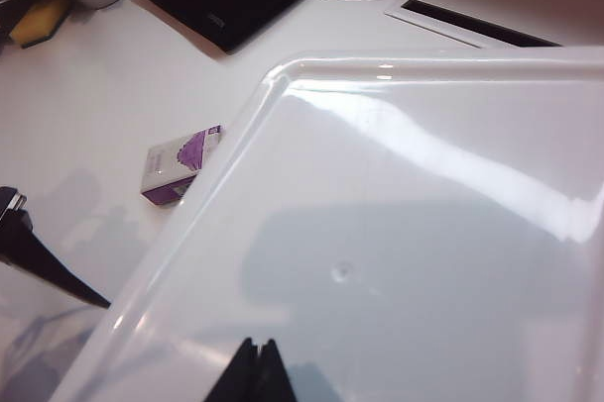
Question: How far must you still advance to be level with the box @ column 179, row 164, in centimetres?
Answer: 27.3 cm

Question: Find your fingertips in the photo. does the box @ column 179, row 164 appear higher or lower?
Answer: higher

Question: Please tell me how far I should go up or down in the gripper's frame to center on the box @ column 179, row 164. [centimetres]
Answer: 10.7 cm down

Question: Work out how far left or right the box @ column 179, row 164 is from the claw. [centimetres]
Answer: 10.3 cm left

